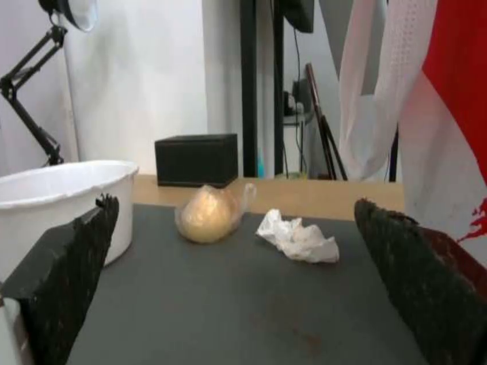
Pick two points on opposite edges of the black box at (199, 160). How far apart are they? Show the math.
Physical size ≈ 22.6 cm
Opposite edges: (156, 162), (237, 160)
Size in the image = √((237 − 156)² + (162 − 160)²) = 81 px
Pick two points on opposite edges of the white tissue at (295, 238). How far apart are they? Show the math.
Physical size ≈ 12.5 cm
Opposite edges: (261, 223), (338, 257)
Size in the image = √((338 − 261)² + (257 − 223)²) = 84 px
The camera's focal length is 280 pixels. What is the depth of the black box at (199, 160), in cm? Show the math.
Distance = focal length × physical size ÷ size in the image = 280 × 22.6 ÷ 81 = 78.1 cm
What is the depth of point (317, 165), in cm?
273.3
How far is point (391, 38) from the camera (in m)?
0.150
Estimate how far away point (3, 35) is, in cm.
104.8
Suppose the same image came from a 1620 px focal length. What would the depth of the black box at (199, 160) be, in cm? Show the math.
Distance = focal length × physical size ÷ size in the image = 1620 × 22.6 ÷ 81 = 452.0 cm
